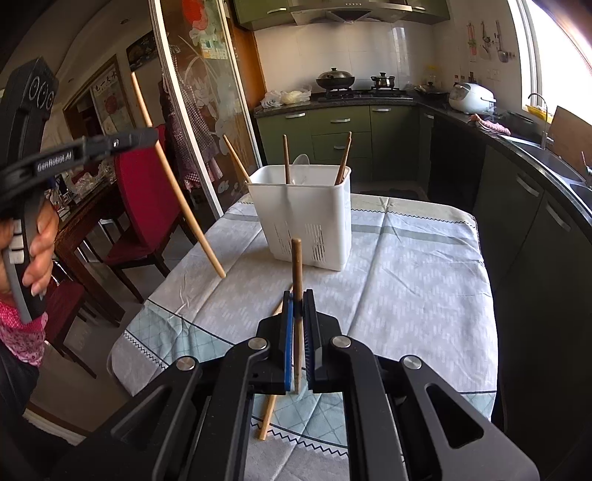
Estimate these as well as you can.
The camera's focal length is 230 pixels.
> Could you work out the distance between the spot at (x=404, y=191) and the darker chopstick at pixel (x=296, y=270)?
190.1 centimeters
> Estimate the camera's range to the darker chopstick at pixel (x=296, y=270).
13.3 centimeters
> From the camera, how far is the spot at (x=309, y=106)?
146.3 centimeters
> Between the spot at (x=103, y=225) and the spot at (x=139, y=323), which is nearer the lens?
the spot at (x=139, y=323)
> Estimate depth: the spot at (x=283, y=72).
169.4 centimeters
> Can you tell how far the spot at (x=138, y=316) is from the camera?
35.8 centimeters
> Please determine whether the spot at (x=152, y=392) is closer to the camera than the spot at (x=404, y=191). Yes or no?
yes
